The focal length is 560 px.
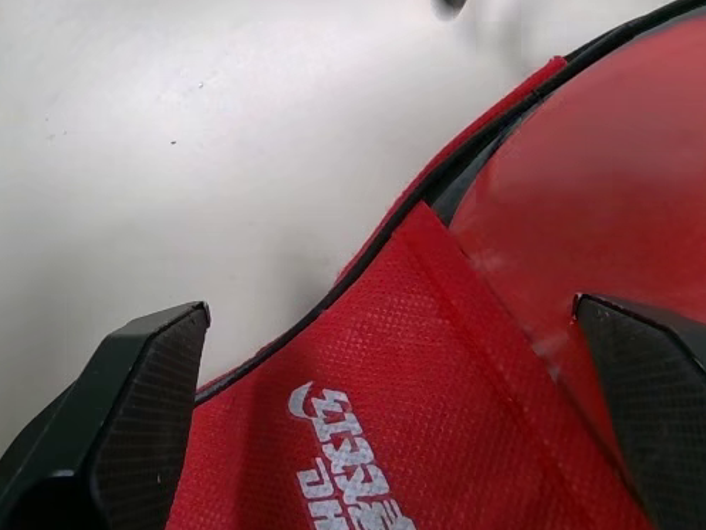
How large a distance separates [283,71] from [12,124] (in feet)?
0.353

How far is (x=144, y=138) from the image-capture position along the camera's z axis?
18.7 centimetres

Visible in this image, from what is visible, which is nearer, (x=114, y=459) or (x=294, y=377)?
(x=114, y=459)

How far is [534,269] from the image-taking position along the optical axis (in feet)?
0.369

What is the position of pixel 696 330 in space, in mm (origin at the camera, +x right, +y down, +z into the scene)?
(47, 9, 78)

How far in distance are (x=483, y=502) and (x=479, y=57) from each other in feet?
0.421

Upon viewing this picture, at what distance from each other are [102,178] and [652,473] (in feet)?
0.569

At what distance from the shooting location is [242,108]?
0.183 meters

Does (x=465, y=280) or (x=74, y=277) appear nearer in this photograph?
(x=465, y=280)

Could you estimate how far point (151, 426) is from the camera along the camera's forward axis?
7.3 cm

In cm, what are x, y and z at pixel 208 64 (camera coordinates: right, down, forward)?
(-5.0, -6.9, 19.3)

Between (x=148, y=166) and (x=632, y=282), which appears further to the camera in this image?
(x=148, y=166)

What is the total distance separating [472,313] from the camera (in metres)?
0.108

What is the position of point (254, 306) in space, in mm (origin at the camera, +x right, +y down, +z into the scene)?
(-27, 11, 153)

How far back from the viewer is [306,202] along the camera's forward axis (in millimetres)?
165

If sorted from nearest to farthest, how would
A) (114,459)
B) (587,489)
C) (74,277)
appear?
(114,459) → (587,489) → (74,277)

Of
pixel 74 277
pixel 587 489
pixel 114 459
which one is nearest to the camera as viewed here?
pixel 114 459

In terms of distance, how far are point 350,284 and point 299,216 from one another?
1.82 inches

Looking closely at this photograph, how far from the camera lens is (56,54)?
213mm

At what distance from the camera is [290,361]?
0.373 feet

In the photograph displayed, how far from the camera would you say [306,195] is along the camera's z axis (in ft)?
0.545

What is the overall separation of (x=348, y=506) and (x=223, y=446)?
0.027 metres
